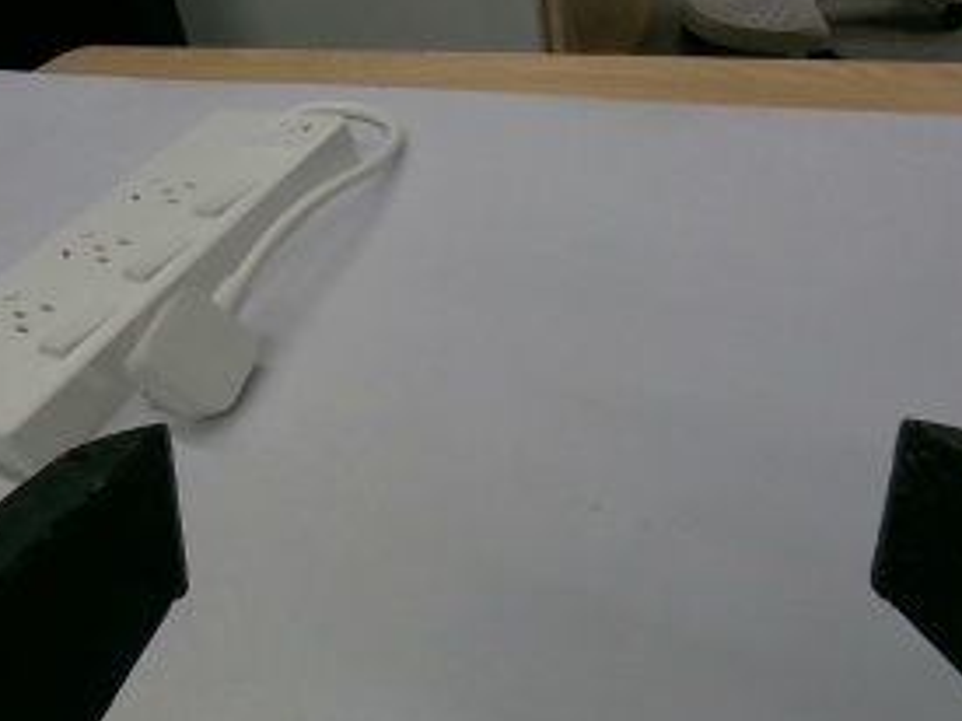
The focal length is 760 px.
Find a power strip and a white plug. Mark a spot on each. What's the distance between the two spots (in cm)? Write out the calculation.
Power strip: at (12, 383), depth ≈ 26.2 cm
White plug: at (190, 362), depth ≈ 25.3 cm
Offset in the image plane ≈ 6.6 cm
Depth offset = 26.2 - 25.3 = 0.9 cm
Total distance = √(offset in the image plane² + depth offset²) = √(6.6² + 0.9²) = 6.7 cm
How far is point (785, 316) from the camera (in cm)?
25.3
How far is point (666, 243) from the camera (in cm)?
29.3
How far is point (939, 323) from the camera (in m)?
0.240
